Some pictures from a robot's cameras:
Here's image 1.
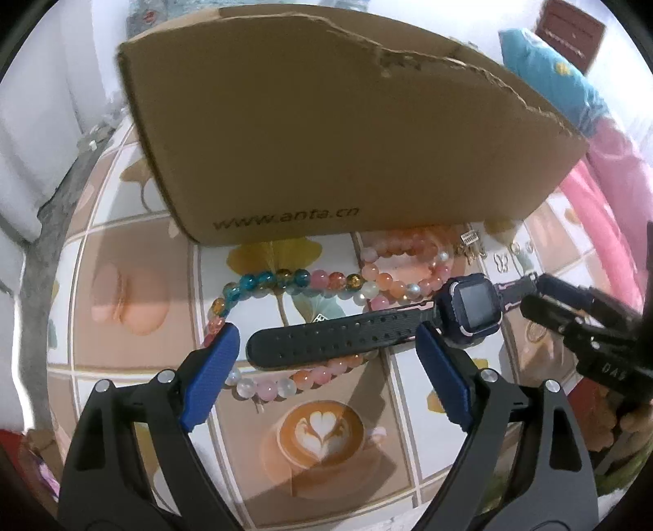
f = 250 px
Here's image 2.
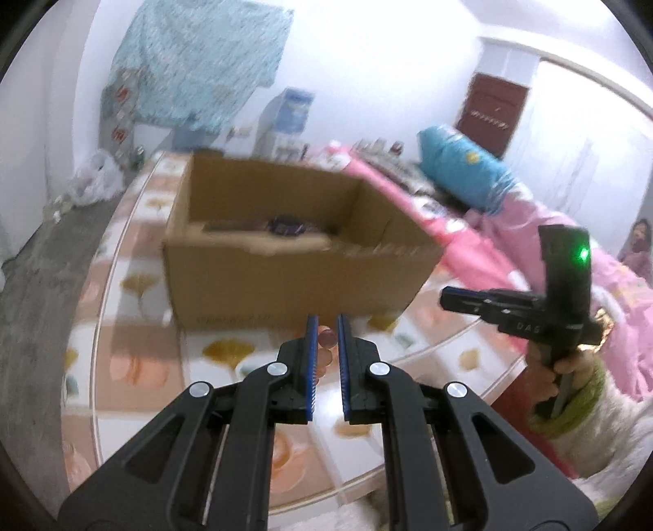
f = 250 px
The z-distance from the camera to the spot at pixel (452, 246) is 0.506 m.
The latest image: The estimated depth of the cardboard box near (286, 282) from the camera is 0.217 m.
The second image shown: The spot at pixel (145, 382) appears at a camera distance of 0.158 m.
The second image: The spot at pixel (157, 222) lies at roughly 0.322 m from the camera.
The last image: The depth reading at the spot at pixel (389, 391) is 0.070 m.
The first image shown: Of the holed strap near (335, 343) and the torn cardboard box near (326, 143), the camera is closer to the torn cardboard box.
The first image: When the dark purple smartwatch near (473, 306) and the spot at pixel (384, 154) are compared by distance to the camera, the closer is the spot at pixel (384, 154).
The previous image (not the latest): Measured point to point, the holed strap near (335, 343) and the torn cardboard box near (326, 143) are 0.089 m apart.
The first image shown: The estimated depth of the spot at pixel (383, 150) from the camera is 0.100 m.
